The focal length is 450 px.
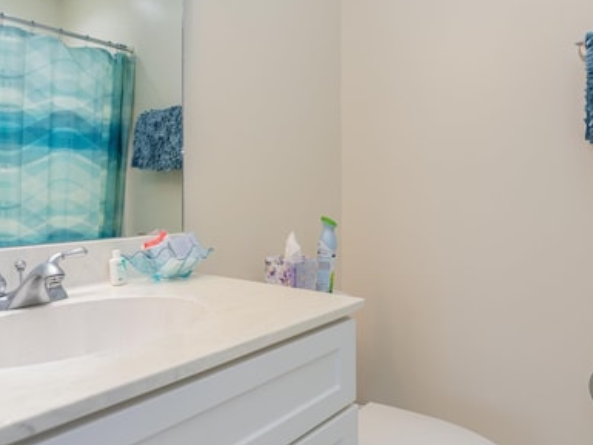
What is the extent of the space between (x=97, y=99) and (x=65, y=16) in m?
0.19

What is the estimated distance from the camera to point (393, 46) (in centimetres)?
167

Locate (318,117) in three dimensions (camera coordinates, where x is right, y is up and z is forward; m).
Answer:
(0.09, 0.41, 1.73)

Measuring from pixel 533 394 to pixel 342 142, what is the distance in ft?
3.70

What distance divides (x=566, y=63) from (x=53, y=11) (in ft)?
4.50

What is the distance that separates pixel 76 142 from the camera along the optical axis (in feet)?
3.55

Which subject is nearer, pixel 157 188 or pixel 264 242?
pixel 157 188

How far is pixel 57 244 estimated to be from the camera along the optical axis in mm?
1028

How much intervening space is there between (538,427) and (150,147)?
1.43 m

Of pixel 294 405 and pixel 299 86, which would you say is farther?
pixel 299 86

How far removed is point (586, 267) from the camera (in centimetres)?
129

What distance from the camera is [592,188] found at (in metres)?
1.27

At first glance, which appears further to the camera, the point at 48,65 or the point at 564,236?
the point at 564,236

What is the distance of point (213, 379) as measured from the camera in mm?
615

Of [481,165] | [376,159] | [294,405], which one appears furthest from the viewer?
[376,159]

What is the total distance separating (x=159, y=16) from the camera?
1215mm

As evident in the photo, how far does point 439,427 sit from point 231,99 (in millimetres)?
1152

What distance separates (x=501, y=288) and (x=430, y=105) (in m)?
0.67

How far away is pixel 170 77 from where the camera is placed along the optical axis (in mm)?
1235

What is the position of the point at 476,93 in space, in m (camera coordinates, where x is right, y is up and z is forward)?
(0.60, 0.43, 1.46)

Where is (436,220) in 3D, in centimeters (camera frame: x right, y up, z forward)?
(50, 1, 157)

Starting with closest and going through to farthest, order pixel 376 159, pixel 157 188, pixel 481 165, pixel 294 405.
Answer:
1. pixel 294 405
2. pixel 157 188
3. pixel 481 165
4. pixel 376 159

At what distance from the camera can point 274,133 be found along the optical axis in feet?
5.08
